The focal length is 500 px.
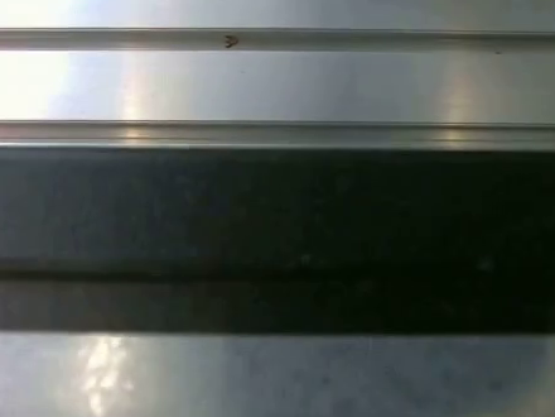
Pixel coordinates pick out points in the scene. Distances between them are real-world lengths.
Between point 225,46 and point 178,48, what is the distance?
0.020m

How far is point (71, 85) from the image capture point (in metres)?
0.208

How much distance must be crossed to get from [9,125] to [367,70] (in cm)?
15.4

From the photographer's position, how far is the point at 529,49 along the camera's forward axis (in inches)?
8.35

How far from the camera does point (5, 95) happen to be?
206 millimetres

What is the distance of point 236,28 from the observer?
210mm

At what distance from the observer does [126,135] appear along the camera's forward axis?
0.208 metres

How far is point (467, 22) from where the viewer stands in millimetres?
211

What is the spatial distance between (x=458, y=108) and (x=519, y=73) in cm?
3.0

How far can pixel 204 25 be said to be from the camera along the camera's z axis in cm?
21.0

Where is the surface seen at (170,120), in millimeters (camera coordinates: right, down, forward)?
(-45, -37, 209)

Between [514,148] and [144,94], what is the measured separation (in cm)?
15.8

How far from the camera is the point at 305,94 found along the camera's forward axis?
21.0 centimetres

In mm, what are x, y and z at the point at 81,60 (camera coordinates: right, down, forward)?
(-84, -63, 209)

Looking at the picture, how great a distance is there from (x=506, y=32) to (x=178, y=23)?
0.140 meters

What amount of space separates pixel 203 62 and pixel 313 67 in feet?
0.154

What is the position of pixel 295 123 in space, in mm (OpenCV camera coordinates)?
(8, -36, 210)

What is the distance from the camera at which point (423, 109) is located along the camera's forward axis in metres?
0.210
